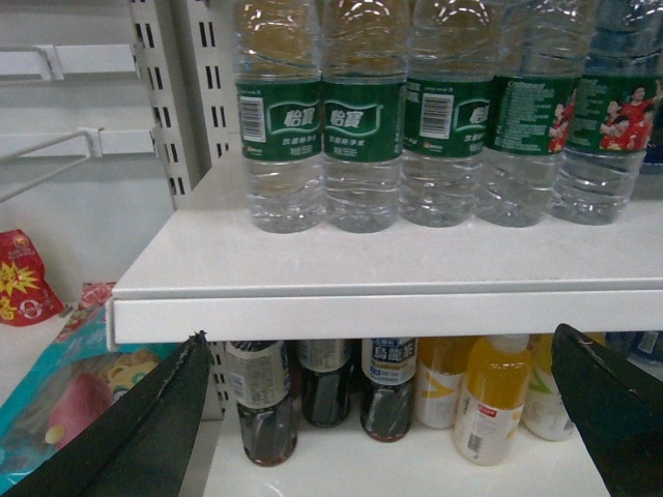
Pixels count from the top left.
the surface at (454, 143) distance to camera:
0.31 m
estimated 3D distance, the surface at (355, 431) to the surface at (313, 139):
0.37 m
lens-to-surface at (355, 431) distance:
0.52 m
